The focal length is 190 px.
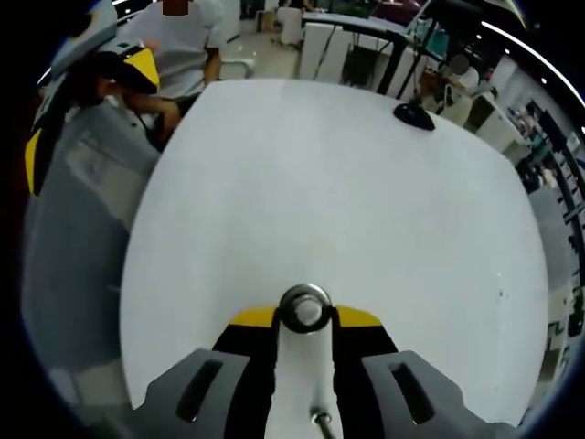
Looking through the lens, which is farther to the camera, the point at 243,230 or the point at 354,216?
the point at 354,216

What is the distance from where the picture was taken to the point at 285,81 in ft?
1.134

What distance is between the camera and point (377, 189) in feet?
0.783

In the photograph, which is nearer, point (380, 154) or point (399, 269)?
point (399, 269)

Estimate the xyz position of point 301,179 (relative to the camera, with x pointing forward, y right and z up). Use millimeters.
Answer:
(232, 1, 53)

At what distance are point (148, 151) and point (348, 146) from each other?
309mm

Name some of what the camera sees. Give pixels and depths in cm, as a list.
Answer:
- washer (305, 308): 11.8 cm

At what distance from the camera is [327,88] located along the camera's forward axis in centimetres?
34.8

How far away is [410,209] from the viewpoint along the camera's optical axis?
232 mm

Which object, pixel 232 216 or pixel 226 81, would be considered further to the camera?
pixel 226 81

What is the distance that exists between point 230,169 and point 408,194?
0.243 metres

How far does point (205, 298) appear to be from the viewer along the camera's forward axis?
16.3 centimetres

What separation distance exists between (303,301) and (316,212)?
114 millimetres

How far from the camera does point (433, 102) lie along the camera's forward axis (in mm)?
1389

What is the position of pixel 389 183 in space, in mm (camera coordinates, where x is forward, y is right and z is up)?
(246, 125, 55)

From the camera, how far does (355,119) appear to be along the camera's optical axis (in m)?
0.304

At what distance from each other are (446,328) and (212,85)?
2.031ft

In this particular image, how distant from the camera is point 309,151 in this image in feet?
0.833
